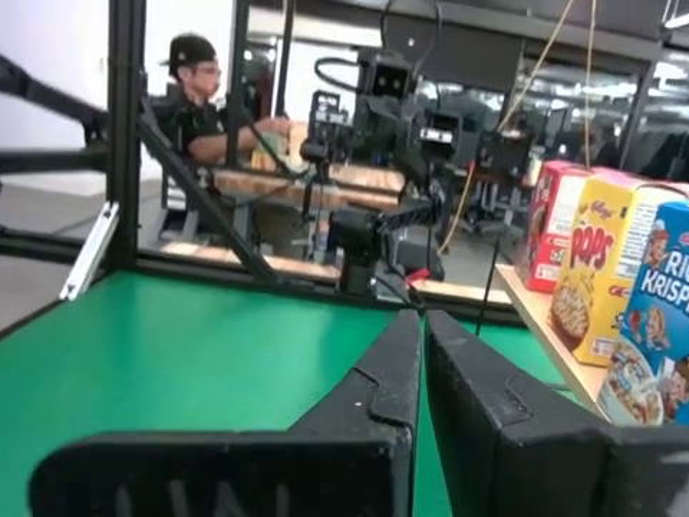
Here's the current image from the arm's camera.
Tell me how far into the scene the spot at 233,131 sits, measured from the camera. 192 centimetres
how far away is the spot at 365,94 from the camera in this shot 56 centimetres
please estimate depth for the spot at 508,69 383 centimetres
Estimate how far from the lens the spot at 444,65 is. 389 centimetres
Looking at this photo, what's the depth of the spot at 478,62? 385 centimetres
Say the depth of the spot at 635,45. 375 centimetres
